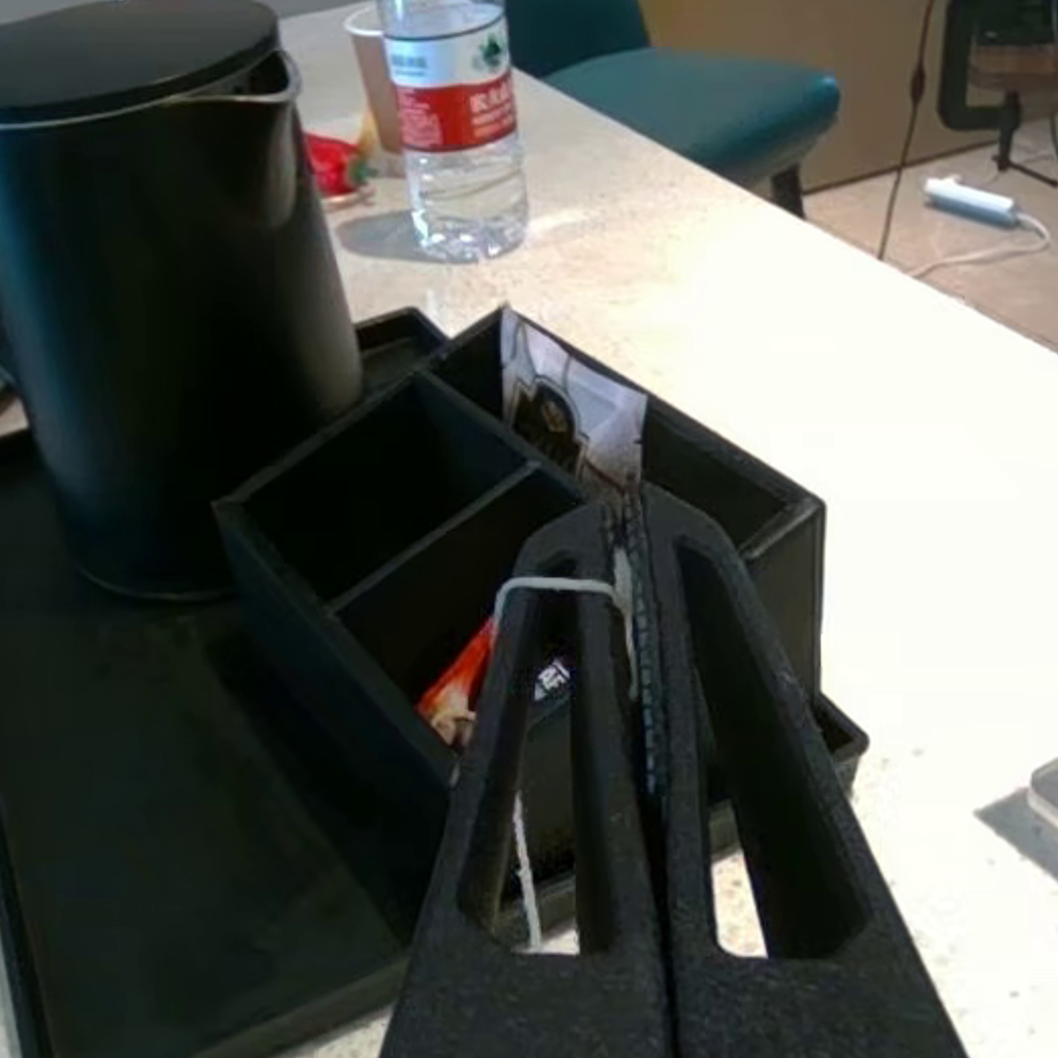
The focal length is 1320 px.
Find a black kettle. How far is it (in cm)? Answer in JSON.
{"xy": [118, 238], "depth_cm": 42.2}
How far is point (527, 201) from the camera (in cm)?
78.4
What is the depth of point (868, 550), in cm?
47.6
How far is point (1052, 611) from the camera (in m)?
0.437
